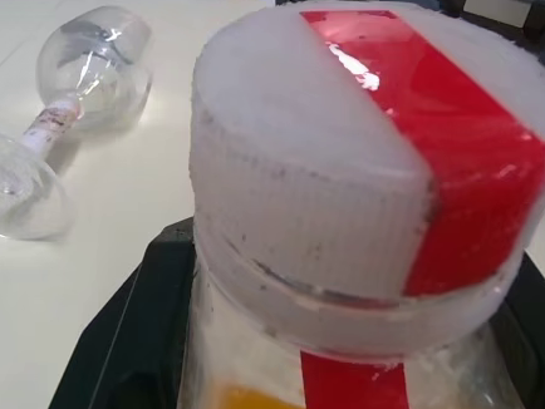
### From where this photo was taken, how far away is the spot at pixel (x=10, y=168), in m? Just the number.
0.281

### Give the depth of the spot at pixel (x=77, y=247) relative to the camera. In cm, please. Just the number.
27.3

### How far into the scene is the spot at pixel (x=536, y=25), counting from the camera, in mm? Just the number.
139

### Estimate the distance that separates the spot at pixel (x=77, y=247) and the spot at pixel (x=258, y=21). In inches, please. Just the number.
9.4

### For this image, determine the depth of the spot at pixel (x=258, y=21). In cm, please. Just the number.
6.5

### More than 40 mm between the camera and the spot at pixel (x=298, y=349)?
Yes.

